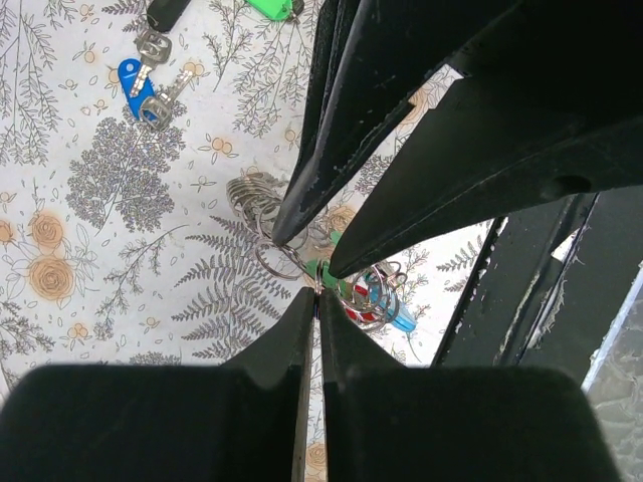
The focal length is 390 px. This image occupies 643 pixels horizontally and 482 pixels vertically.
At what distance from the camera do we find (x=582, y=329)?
1.059ft

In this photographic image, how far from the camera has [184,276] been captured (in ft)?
1.07

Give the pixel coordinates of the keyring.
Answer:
(369,302)

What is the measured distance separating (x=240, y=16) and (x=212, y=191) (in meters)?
0.13

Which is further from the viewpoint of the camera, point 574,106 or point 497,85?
point 497,85

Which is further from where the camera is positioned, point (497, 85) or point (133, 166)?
point (133, 166)

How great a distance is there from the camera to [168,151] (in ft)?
1.02

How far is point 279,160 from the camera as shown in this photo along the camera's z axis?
1.018ft

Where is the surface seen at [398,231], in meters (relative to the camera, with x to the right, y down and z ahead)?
(0.020, -0.004, 0.105)

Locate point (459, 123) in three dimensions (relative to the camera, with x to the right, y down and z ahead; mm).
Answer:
(34, -31, 98)

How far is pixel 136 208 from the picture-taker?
0.32m

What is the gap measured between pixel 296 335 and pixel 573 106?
0.07 metres

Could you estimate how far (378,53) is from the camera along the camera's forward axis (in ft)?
0.22

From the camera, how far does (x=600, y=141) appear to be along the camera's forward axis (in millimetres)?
65

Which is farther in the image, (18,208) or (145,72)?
(18,208)

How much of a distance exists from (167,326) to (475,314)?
262mm

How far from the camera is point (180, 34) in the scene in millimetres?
297

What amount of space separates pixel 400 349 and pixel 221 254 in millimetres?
171
